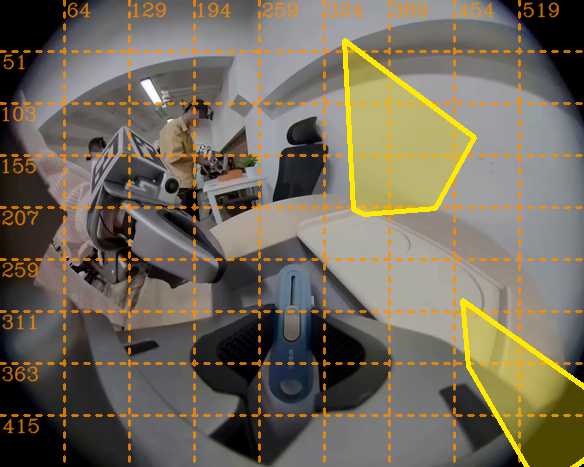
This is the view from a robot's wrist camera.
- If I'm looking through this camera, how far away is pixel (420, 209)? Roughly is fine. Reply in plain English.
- It's about 45 centimetres away.
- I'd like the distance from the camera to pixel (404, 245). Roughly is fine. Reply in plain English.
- Roughly 15 centimetres from the viewpoint.
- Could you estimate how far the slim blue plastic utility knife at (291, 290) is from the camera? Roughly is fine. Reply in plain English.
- Depth: 11 centimetres.
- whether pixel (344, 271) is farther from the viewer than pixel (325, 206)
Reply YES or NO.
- NO.
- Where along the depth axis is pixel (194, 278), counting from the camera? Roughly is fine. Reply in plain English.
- 9 centimetres or so.
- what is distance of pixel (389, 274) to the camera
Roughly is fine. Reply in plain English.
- Roughly 12 centimetres from the viewpoint.
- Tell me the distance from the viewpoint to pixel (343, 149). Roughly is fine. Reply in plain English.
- Roughly 73 centimetres.
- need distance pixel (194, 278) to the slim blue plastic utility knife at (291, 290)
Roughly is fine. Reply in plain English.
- Straight line: 8 centimetres.
